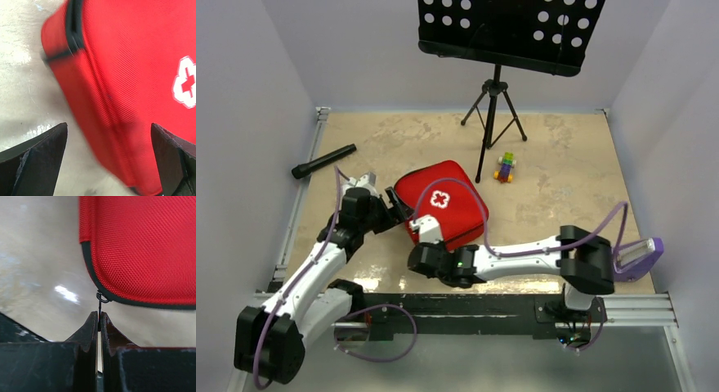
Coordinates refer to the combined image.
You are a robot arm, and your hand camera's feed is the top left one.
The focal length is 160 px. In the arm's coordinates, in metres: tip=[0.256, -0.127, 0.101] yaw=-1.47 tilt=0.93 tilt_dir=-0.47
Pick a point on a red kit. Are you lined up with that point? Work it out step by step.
Red kit: at (147, 69)
Where the gripper would land if lowered vertically: (101, 123)
Error right in the image ≈ 0.042 m
Error up in the image ≈ 0.053 m
Image right, in the arm's axes = (cos(yaw), sin(yaw)) = (cos(-1.47), sin(-1.47)) = (0.101, -0.995)
Image up, in the arm's axes = (-sin(yaw), cos(yaw)) = (0.995, 0.101)
Move = error right × image right + error up × image up = 0.042 × (0.101, -0.995) + 0.053 × (0.995, 0.101) = (0.057, -0.036) m
Goal = tip + move = (0.256, -0.127) + (0.057, -0.036) = (0.313, -0.163) m
Distance to move = √(0.057² + (-0.036)²) = 0.067 m
Lined up (within 0.02 m)? 0.067 ≥ 0.02, so no
